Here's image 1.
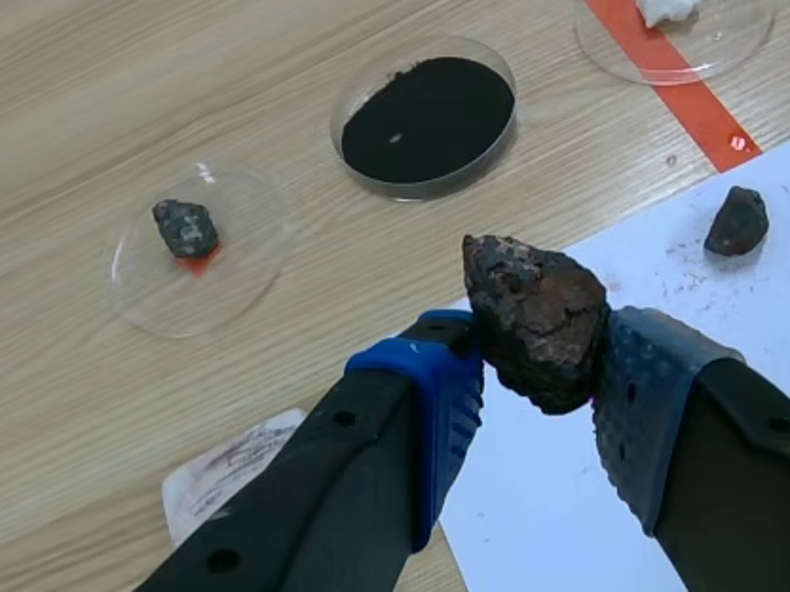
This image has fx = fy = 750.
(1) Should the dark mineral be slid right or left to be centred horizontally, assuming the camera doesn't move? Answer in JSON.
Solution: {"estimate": "right"}
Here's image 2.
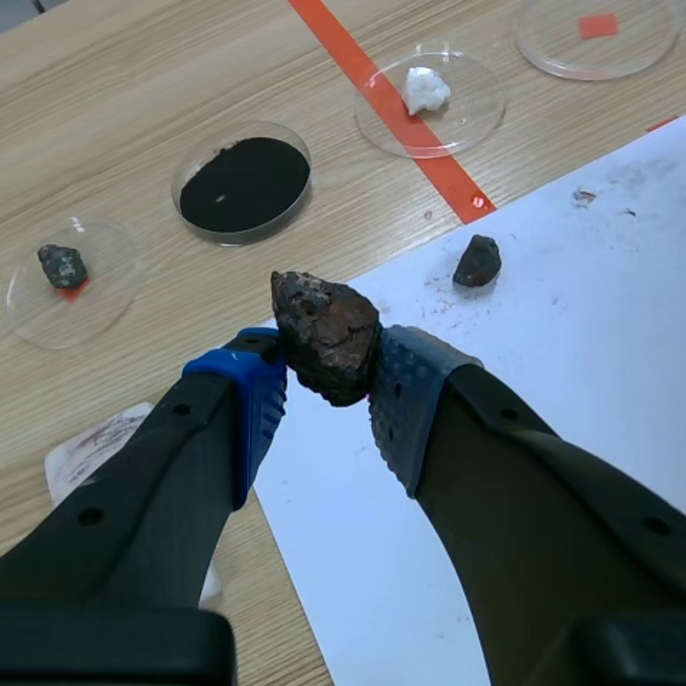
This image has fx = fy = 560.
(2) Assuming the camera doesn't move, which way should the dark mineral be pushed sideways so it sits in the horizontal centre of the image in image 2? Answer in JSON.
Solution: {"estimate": "right"}
